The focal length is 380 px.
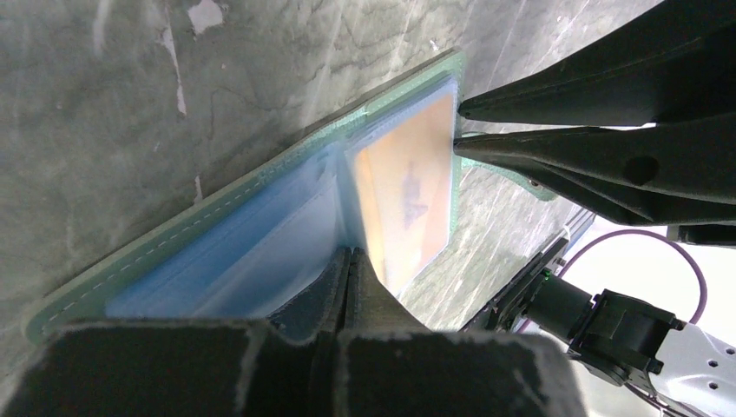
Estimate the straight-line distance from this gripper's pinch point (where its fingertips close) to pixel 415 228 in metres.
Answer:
0.04

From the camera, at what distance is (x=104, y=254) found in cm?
8.6

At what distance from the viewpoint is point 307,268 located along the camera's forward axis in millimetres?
132

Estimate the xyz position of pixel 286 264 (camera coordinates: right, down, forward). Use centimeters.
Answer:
(-2.7, 1.8, 12.4)

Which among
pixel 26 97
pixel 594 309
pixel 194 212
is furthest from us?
pixel 594 309

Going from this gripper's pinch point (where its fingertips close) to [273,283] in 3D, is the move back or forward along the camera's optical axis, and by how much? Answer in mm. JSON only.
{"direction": "back", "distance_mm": 26}

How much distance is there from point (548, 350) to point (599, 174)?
3.89 inches

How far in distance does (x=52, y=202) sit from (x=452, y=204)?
0.17 metres

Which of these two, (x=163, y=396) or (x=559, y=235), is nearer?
(x=163, y=396)

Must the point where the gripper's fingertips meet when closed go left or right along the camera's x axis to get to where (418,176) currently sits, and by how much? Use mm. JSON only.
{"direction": "right", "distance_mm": 29}

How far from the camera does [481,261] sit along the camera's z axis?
29.5 cm

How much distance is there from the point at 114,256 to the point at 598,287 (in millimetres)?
783

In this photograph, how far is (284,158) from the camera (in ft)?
0.36

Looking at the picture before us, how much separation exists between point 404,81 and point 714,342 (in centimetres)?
38.5

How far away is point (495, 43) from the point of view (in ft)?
0.56

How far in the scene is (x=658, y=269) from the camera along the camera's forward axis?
1.989 ft

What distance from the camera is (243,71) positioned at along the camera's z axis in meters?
0.09

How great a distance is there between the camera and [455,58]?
0.15m

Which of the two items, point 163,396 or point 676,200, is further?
point 676,200

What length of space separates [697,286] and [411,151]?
661 millimetres

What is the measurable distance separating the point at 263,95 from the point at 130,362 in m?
0.08

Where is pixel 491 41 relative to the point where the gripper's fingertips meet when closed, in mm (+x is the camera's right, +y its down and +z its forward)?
(62, -94, 18)

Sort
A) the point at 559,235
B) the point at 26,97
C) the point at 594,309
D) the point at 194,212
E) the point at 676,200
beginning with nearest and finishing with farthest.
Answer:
the point at 26,97 < the point at 194,212 < the point at 676,200 < the point at 594,309 < the point at 559,235

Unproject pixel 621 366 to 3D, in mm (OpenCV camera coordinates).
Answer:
(249, 152, 363)

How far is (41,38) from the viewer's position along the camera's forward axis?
0.06m

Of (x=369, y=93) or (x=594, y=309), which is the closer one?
(x=369, y=93)

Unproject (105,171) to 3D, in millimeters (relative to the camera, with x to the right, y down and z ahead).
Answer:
(-56, -8, 79)
